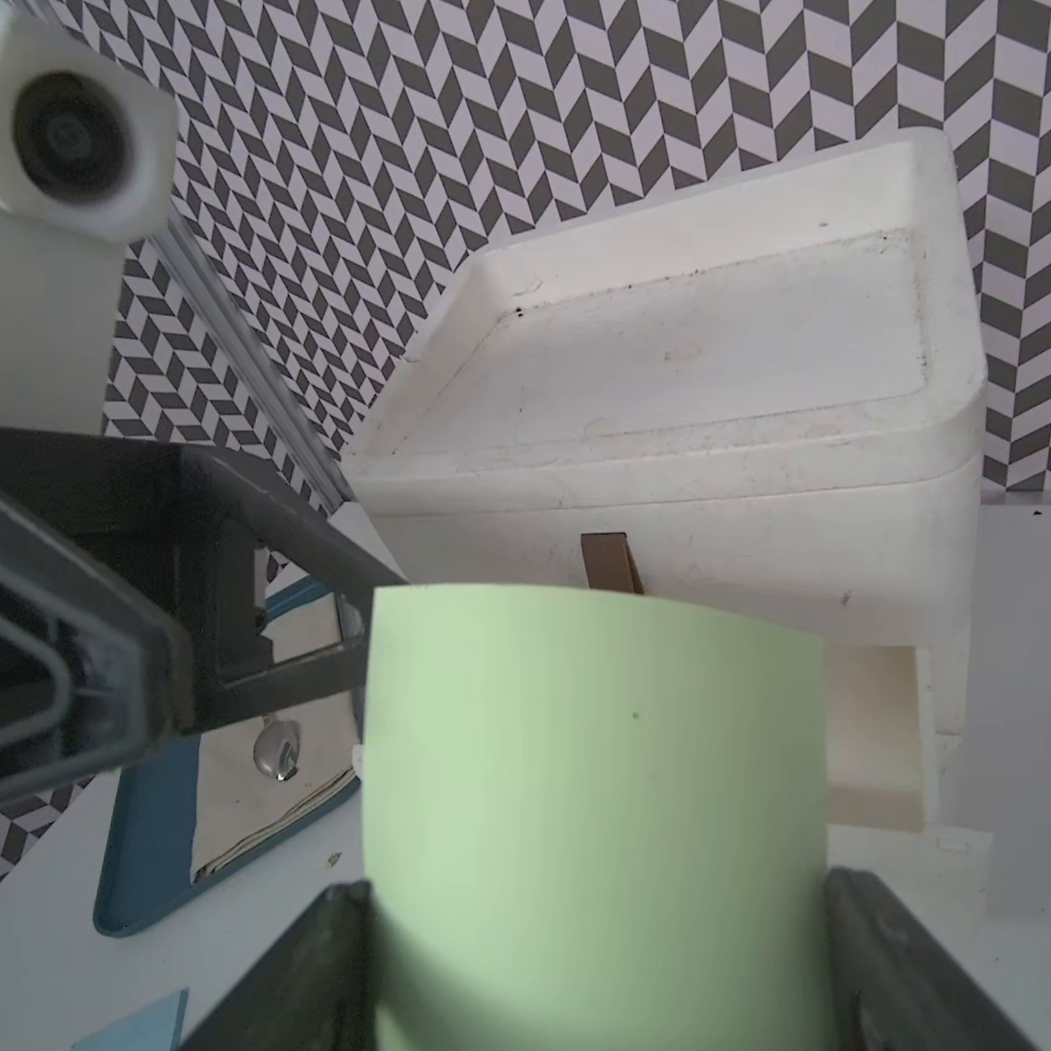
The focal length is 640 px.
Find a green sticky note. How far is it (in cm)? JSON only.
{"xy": [596, 796], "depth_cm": 7.1}
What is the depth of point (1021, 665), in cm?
39.8
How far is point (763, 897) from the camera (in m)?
0.07
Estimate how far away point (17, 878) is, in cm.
53.5
